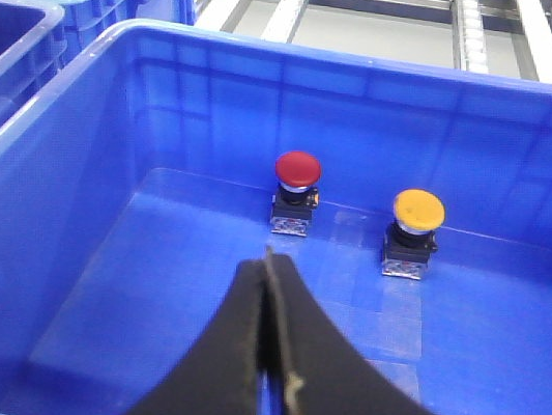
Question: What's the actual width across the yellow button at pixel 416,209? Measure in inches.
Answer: Approx. 1.5 inches

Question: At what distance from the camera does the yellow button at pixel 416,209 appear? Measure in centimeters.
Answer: Approx. 39.7 centimeters

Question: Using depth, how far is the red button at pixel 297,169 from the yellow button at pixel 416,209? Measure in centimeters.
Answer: Approx. 9.9 centimeters

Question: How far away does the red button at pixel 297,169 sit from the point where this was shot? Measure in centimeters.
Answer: Approx. 42.5 centimeters

